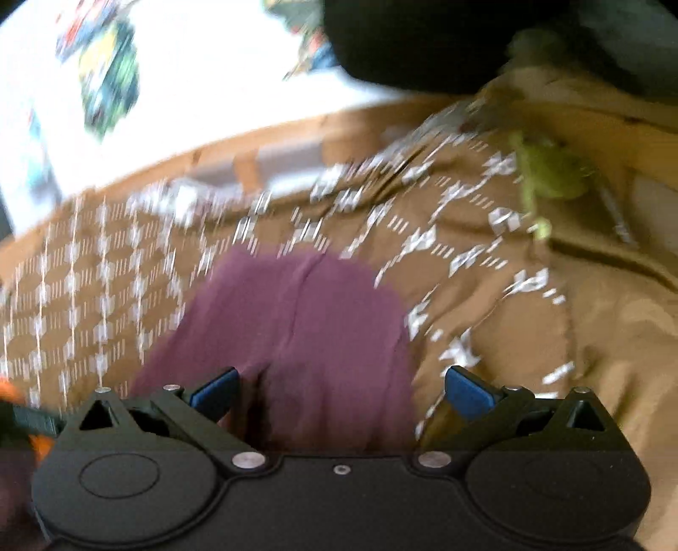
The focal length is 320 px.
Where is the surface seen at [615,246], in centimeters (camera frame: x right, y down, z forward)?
(21.9, -3.7, 18.4)

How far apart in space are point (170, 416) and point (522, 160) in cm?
37.4

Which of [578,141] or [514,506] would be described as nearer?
[514,506]

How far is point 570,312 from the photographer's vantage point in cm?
16.1

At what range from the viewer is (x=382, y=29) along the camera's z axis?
25.3 cm

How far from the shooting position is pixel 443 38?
0.789 feet

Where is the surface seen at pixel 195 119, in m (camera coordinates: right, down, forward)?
(-0.346, -0.403, 0.603)

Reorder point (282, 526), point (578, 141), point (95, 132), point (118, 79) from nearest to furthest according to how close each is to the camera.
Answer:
point (282, 526)
point (578, 141)
point (118, 79)
point (95, 132)

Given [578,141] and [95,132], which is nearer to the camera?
[578,141]

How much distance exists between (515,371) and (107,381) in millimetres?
420

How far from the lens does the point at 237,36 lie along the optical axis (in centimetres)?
49.4

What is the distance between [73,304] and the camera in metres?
0.41

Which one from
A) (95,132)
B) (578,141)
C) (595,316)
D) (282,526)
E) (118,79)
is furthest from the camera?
(95,132)

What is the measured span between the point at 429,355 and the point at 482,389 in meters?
0.12

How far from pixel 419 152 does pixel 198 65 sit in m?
0.57

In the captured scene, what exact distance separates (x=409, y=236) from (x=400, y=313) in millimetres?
121

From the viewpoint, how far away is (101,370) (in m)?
0.32

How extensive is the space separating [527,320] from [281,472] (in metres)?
0.17

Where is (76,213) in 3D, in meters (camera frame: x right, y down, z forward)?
(-0.583, -0.172, 0.492)

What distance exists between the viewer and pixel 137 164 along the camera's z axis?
2.157 ft

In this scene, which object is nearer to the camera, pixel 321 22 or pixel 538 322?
pixel 538 322

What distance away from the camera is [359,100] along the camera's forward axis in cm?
56.9

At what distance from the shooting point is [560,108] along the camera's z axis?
1.052 ft
